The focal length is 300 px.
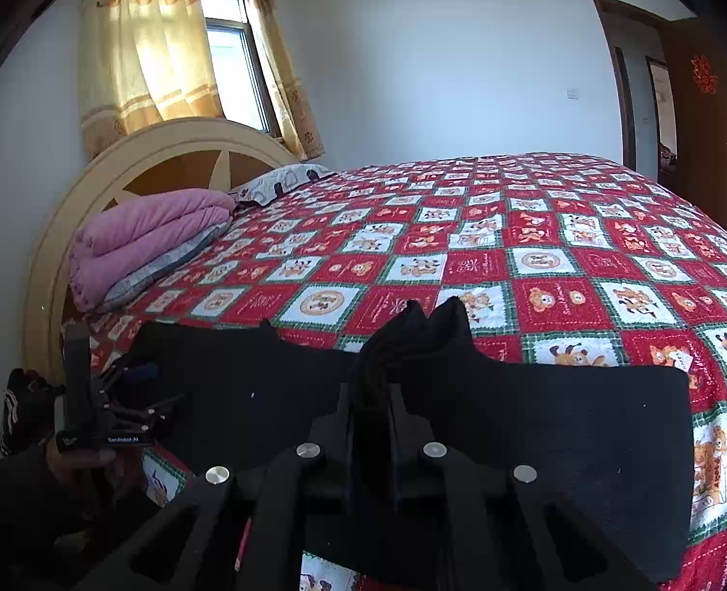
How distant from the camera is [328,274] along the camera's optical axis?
0.408m

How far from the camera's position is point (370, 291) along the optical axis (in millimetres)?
353

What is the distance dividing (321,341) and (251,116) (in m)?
1.905

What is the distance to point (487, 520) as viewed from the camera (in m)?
0.045

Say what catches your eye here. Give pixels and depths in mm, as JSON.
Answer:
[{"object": "headboard", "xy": [136, 175], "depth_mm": 844}]

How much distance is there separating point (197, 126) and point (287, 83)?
817 mm

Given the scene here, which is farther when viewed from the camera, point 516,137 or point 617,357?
point 516,137

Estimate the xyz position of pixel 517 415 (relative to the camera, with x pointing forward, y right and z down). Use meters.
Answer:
(0.155, 0.095, 0.073)

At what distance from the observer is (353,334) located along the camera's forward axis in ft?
0.957

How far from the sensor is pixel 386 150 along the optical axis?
2.204m

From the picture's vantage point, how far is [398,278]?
14.60 inches

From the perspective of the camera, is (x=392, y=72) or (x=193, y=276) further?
(x=392, y=72)

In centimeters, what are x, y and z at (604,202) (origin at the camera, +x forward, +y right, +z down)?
(46.8, 52.5, -21.7)

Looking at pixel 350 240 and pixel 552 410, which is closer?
pixel 552 410

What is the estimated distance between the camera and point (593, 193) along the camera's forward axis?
0.532 m

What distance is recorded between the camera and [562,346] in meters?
0.198

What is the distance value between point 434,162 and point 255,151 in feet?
3.145

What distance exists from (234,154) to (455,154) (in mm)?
1600
